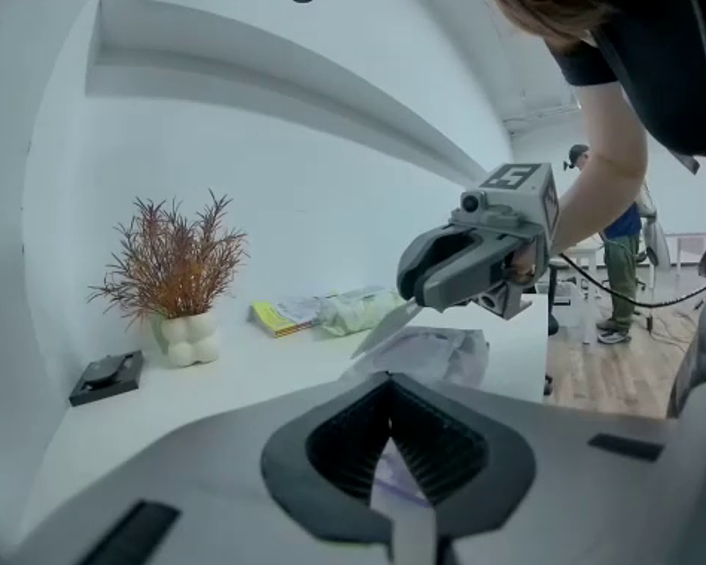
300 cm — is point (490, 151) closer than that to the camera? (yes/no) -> yes
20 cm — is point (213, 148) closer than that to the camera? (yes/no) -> no
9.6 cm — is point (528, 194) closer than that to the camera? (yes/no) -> no
